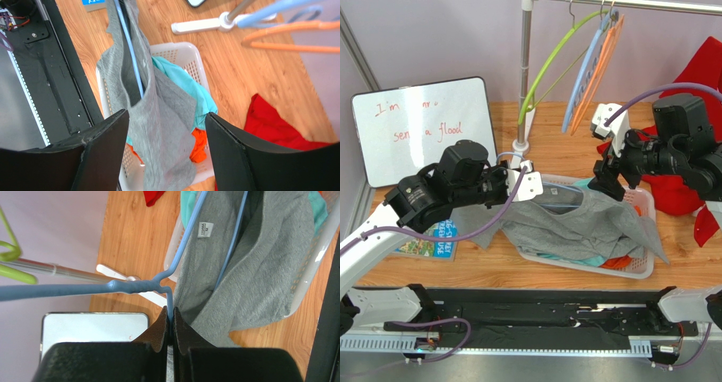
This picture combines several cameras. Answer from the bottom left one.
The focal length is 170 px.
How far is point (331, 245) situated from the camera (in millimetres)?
326

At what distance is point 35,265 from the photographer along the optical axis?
319 millimetres

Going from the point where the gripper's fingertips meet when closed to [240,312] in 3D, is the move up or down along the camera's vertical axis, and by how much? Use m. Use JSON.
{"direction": "down", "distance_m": 0.021}

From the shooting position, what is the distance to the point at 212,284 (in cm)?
19.1

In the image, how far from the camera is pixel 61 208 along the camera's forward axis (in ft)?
1.801

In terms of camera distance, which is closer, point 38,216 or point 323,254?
point 323,254

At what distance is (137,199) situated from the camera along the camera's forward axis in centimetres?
59.0

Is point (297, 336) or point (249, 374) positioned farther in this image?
point (297, 336)

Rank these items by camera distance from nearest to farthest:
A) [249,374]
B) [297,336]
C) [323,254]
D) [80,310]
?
1. [249,374]
2. [323,254]
3. [297,336]
4. [80,310]

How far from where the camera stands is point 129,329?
499 millimetres

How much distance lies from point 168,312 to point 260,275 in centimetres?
19.4

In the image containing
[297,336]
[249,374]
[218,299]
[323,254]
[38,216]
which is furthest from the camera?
[38,216]

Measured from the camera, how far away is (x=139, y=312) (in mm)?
507

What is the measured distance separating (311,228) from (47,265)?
1.528ft

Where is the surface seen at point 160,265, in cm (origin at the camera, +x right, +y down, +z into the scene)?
(-3.8, -6.8, 52.7)

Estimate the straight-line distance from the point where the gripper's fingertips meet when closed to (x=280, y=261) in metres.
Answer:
0.196

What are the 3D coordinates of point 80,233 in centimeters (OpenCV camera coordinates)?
(-33.1, -19.5, 61.7)

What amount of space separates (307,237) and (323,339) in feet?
0.682

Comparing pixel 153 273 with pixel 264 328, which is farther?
pixel 153 273

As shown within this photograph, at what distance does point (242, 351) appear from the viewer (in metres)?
0.033

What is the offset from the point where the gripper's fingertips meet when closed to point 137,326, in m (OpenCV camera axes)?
(-0.102, 0.093, 0.352)

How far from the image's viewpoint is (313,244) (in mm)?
258

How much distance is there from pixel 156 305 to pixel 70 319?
0.810 feet

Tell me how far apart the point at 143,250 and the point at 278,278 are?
0.414m

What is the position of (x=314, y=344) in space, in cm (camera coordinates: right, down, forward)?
(27.6, 10.9, 33.2)

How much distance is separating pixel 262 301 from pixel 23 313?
0.647m

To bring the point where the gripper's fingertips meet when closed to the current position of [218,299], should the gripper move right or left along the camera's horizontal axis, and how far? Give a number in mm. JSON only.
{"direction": "right", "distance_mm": 48}
